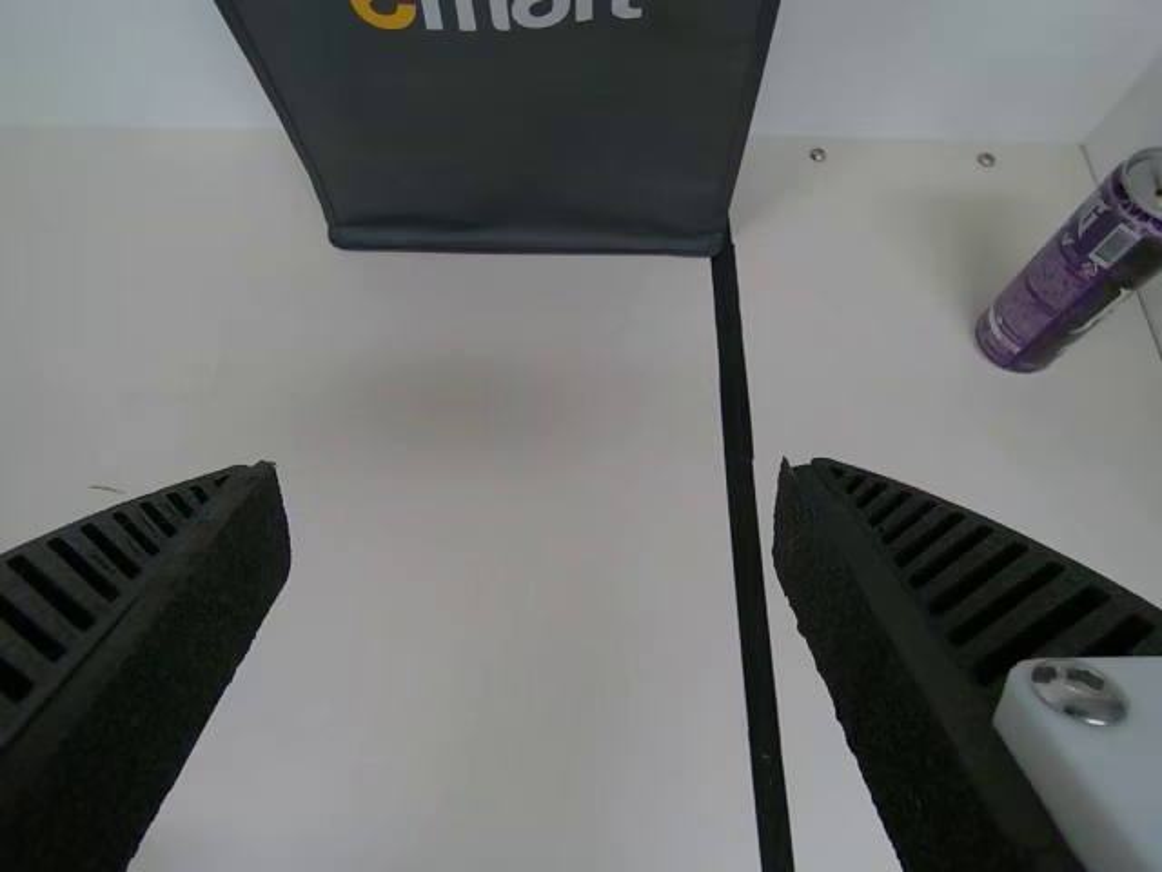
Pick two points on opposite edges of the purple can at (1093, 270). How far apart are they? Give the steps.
Actual size ≈ 5.3 cm
Endpoints: (1056, 236), (1124, 299)
Size in the image = √((1124 - 1056)² + (299 - 236)²) = 93 px
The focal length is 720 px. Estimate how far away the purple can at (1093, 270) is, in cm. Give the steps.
Depth = focal length · actual size / size in the image = 720 · 5.3 / 93 = 41.0 cm
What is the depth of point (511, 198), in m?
0.503
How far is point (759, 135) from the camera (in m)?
0.598
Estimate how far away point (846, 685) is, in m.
0.087
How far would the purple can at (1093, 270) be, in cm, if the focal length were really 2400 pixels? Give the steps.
Depth = focal length · actual size / size in the image = 2400 · 5.3 / 93 = 136.8 cm
